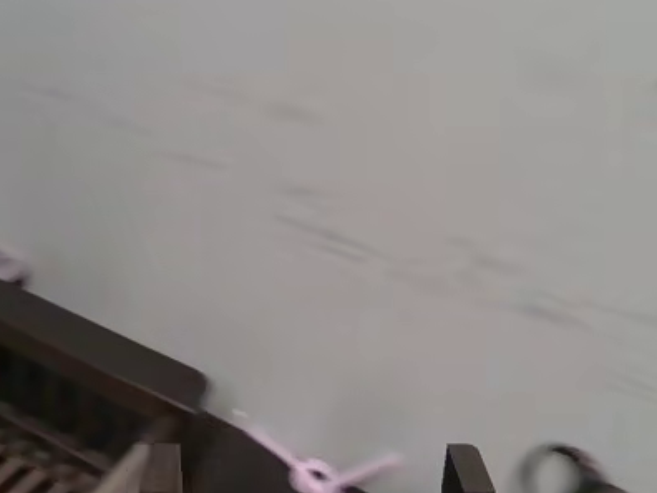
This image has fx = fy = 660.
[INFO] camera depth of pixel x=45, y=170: 448mm
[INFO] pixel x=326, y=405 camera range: 413mm
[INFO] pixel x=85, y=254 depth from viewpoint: 455mm
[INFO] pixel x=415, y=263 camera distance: 360mm
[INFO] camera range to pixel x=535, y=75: 310mm
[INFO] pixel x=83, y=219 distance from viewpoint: 447mm
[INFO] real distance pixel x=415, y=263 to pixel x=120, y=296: 218mm
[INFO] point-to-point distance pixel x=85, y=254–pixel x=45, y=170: 65mm
